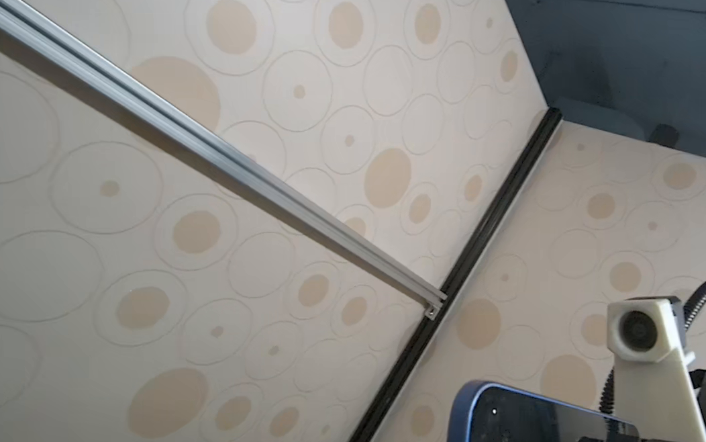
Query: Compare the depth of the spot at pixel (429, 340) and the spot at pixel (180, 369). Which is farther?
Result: The spot at pixel (429, 340)
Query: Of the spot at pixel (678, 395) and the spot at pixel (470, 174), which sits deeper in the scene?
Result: The spot at pixel (470, 174)
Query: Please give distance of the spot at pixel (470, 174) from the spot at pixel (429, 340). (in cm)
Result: 35.7 cm
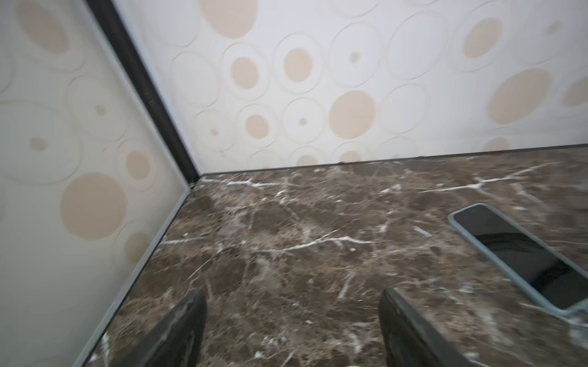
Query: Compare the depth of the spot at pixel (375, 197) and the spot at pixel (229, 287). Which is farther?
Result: The spot at pixel (375, 197)
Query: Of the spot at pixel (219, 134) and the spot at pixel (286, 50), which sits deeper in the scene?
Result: The spot at pixel (219, 134)
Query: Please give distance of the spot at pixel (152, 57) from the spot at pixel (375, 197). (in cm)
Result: 52.5 cm
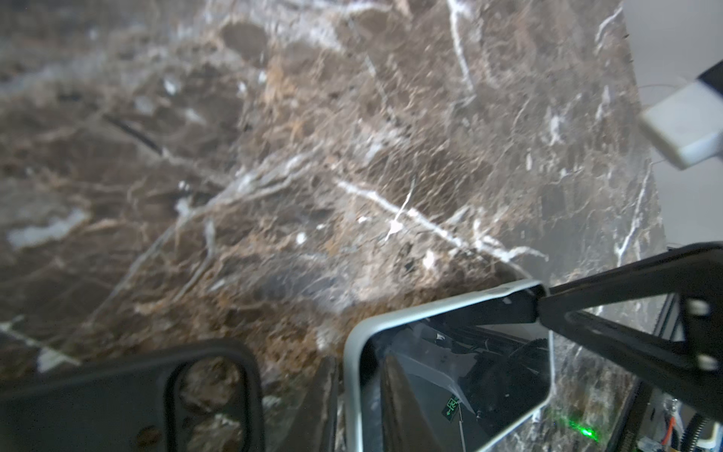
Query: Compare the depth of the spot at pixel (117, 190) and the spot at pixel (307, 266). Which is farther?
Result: The spot at pixel (307, 266)
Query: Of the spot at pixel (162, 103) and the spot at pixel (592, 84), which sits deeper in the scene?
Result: The spot at pixel (592, 84)
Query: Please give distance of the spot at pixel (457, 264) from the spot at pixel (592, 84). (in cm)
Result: 23.3 cm
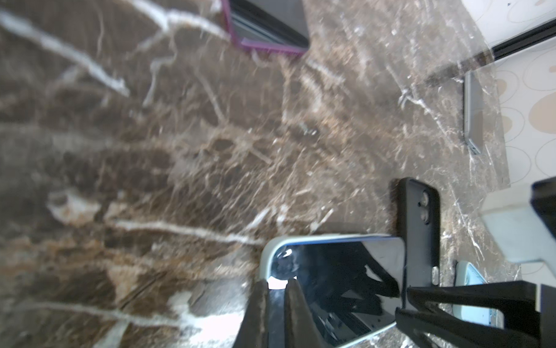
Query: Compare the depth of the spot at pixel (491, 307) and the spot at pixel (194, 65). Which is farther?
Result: The spot at pixel (491, 307)
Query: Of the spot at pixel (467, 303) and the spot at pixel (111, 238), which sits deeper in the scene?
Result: The spot at pixel (467, 303)
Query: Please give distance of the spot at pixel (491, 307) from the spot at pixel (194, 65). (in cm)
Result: 24.7 cm
